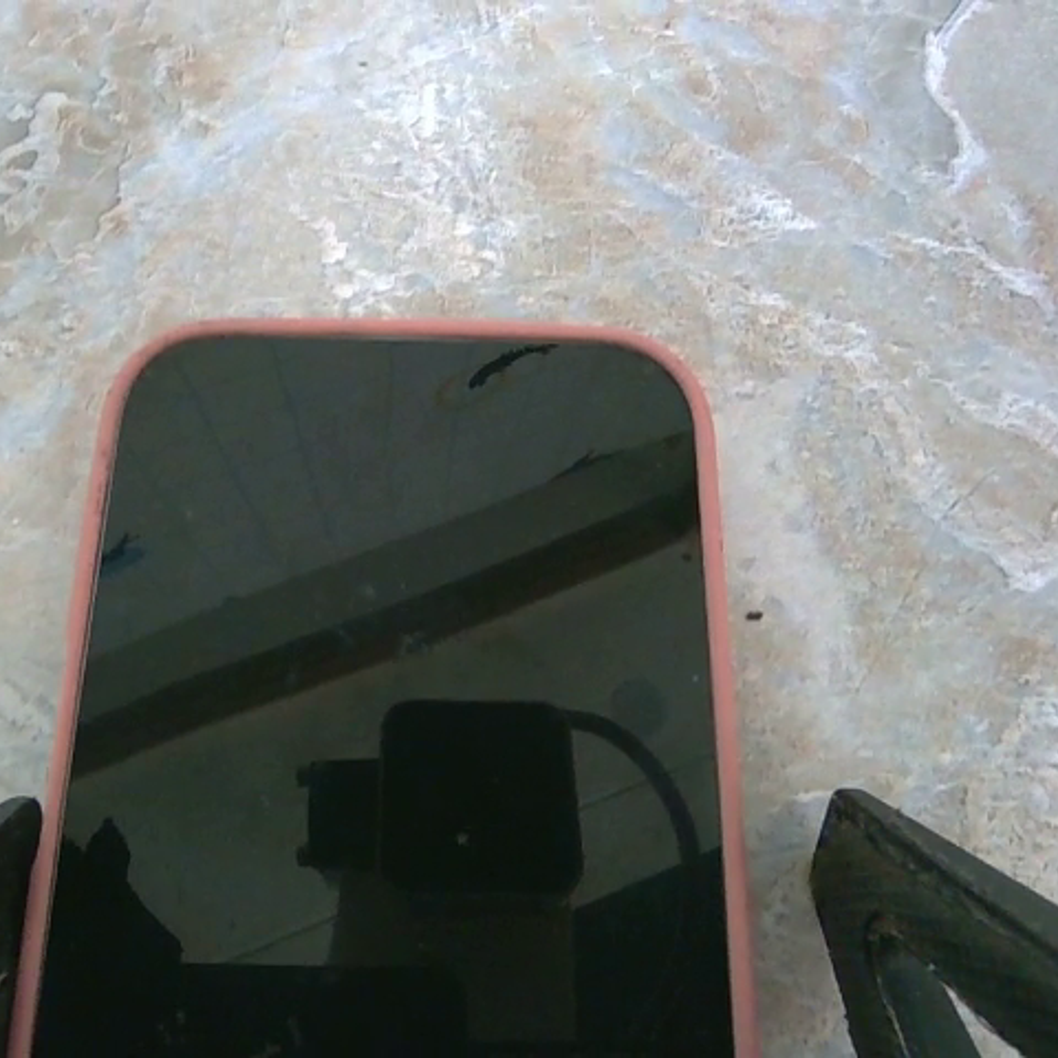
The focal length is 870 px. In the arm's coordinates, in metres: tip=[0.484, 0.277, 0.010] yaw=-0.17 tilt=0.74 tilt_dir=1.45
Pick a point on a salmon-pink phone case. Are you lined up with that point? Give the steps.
Salmon-pink phone case: at (225, 329)
Going straight down, the gripper lands at: (437, 845)
Offset right in the picture ≈ -0.027 m
Offset up in the picture ≈ 0.061 m
Picture right, in the arm's axes = (cos(yaw), sin(yaw)) = (cos(-0.17), sin(-0.17)) = (0.986, -0.169)
Picture up, in the arm's axes = (-sin(yaw), cos(yaw)) = (0.169, 0.986)
Move = offset right × picture right + offset up × picture up = -0.027 × (0.986, -0.169) + 0.061 × (0.169, 0.986) = (-0.016, 0.065) m
Target = tip + move = (0.484, 0.277) + (-0.016, 0.065) = (0.468, 0.342) m
Length of the move = √((-0.016)² + 0.065²) = 0.067 m
Lined up (within 0.02 m)? 0.067 ≥ 0.02, so no
